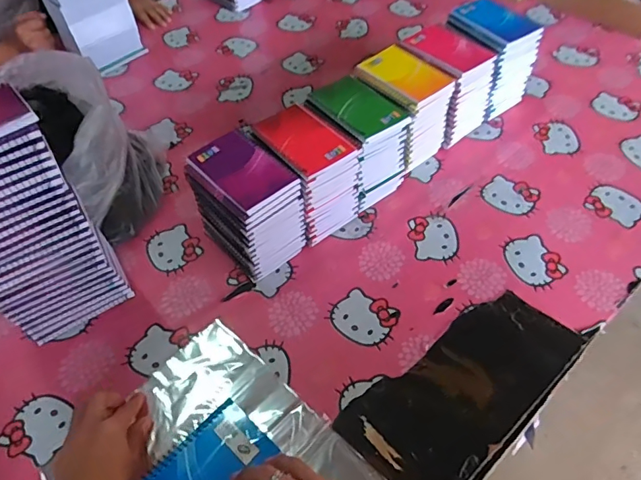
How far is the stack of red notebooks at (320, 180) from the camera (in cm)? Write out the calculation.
Opposite edges: (290, 107), (347, 223)
Actual span ≈ 18.6 cm
Apparent span = √((347 - 290)² + (223 - 107)²) = 129 px
Focal length ≈ 490 px
Distance = focal length × actual span / apparent span = 490 × 18.6 / 129 = 70.7 cm
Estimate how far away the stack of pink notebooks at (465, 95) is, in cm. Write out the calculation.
Opposite edges: (432, 25), (475, 129)
Actual span ≈ 19.0 cm
Apparent span = √((475 - 432)² + (129 - 25)²) = 113 px
Distance = focal length × actual span / apparent span = 490 × 19.0 / 113 = 82.4 cm
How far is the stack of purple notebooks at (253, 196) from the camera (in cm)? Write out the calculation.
Opposite edges: (197, 150), (297, 254)
Actual span ≈ 19.6 cm
Apparent span = √((297 - 197)² + (254 - 150)²) = 144 px
Distance = focal length × actual span / apparent span = 490 × 19.6 / 144 = 66.7 cm
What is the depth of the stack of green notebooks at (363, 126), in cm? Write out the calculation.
Opposite edges: (340, 79), (397, 187)
Actual span ≈ 18.6 cm
Apparent span = √((397 - 340)² + (187 - 79)²) = 122 px
Distance = focal length × actual span / apparent span = 490 × 18.6 / 122 = 74.7 cm
